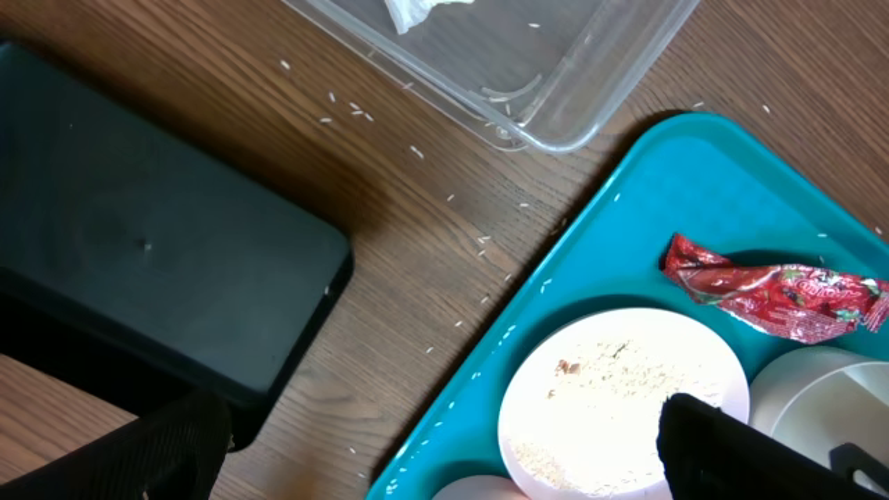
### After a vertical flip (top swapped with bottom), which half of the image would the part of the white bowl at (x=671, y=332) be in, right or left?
Right.

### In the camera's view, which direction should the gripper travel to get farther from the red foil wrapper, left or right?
Left.

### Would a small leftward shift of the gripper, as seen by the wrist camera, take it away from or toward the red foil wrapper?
Away from.

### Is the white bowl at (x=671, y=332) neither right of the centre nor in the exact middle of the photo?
No.

